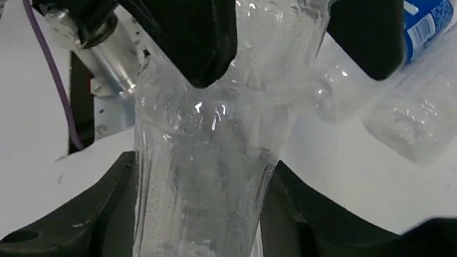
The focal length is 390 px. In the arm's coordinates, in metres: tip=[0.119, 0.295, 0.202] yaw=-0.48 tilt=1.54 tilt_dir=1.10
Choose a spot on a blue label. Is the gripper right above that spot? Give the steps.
Blue label: pixel (428, 7)
Where the gripper would land: (198, 163)
Gap right in the image: about 0.177 m
Gap up in the image: about 0.224 m
Image right, in the arm's axes = (cos(yaw), sin(yaw)) = (cos(-0.48), sin(-0.48)) = (0.887, -0.462)
Image up, in the arm's axes = (-sin(yaw), cos(yaw)) = (0.462, 0.887)
Move = gap right * image right + gap up * image up = 0.177 * (0.887, -0.462) + 0.224 * (0.462, 0.887) = (0.260, 0.117) m
Goal = tip + move = (0.119, 0.295) + (0.260, 0.117) = (0.379, 0.412) m
Length of the move = sqrt(0.260^2 + 0.117^2) = 0.285 m
Lined up (within 0.02 m)? 0.285 >= 0.02, so no
